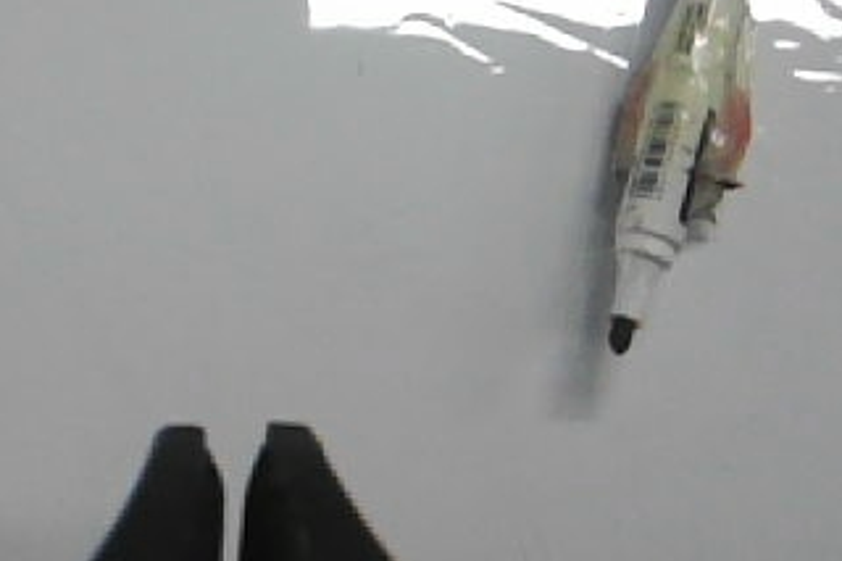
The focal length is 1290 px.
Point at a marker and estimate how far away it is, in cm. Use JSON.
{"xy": [685, 122], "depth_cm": 29.0}
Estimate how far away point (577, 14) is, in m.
0.327
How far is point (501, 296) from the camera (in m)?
0.302
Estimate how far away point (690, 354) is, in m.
0.299
